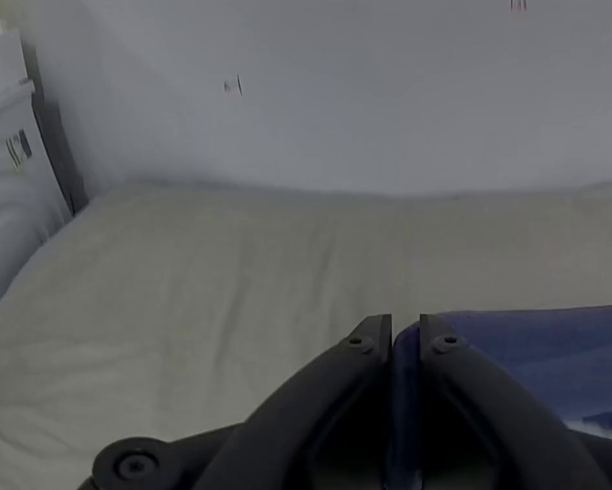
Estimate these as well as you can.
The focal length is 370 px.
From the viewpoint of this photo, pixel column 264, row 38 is 28.2 in away.
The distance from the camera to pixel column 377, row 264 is 26.8 in.
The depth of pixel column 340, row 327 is 22.8 in.
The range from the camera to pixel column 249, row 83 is 31.2 in.
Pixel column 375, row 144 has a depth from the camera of 32.5 in.
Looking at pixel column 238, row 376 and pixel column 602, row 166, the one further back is pixel column 602, row 166.
